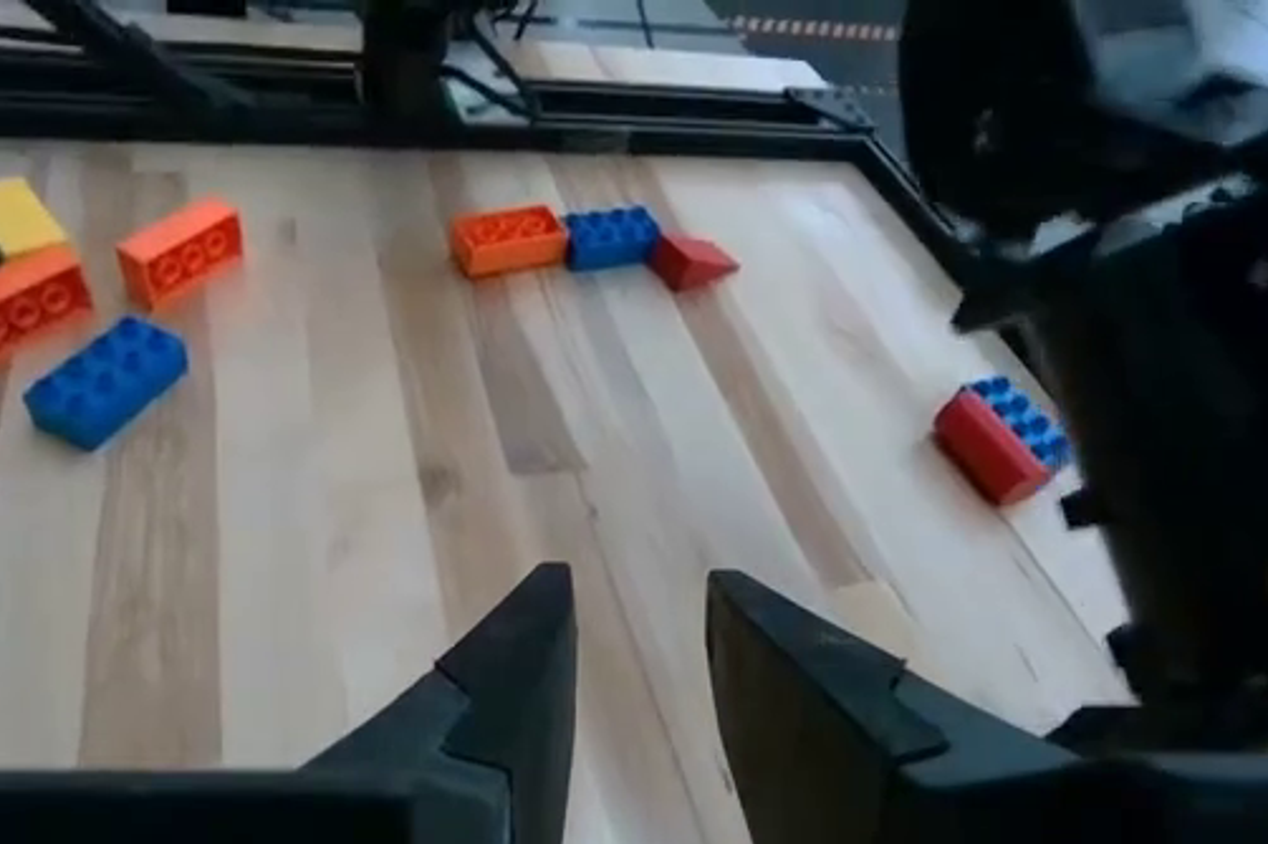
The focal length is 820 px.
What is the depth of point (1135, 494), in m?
0.223
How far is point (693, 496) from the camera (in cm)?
40.9
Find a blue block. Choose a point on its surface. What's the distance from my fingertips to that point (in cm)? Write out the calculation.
Where the fingertips would meet: at (648, 600), depth ≈ 10.9 cm
Blue block: at (109, 380), depth ≈ 36.0 cm
Forward = object depth - fingertip depth = 36.0 - 10.9 = 25.1 cm
Right of the fingertips ≈ -21.3 cm
Down from the fingertips ≈ -5.4 cm
Distance = √(forward² + right² + down²) = √(25.1² + (-21.3)² + (-5.4)²) = 33.4 cm
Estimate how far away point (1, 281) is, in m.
0.373
